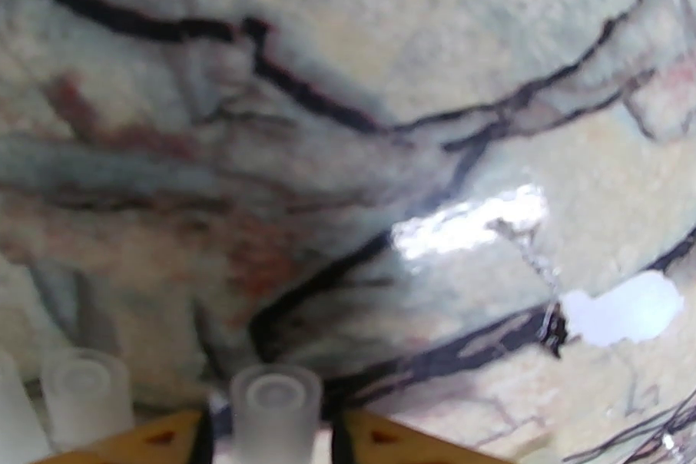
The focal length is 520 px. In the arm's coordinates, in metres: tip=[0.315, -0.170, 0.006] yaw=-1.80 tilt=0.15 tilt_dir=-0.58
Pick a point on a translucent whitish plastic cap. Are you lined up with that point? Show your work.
Translucent whitish plastic cap: at (276, 401)
Where the gripper would land: (246, 412)
Gap right in the picture ≈ 0.005 m
Gap up in the picture ≈ 0.010 m
Picture right, in the arm's axes = (cos(yaw), sin(yaw)) = (cos(-1.80), sin(-1.80)) = (-0.227, -0.974)
Picture up, in the arm's axes = (-sin(yaw), cos(yaw)) = (0.974, -0.227)
Move = gap right × picture right + gap up × picture up = 0.005 × (-0.227, -0.974) + 0.010 × (0.974, -0.227) = (0.009, -0.007) m
Target = tip + move = (0.315, -0.170) + (0.009, -0.007) = (0.324, -0.177) m
Length of the move = √(0.009² + (-0.007)²) = 0.011 m
Lined up (within 0.02 m)? 0.011 < 0.02, so yes
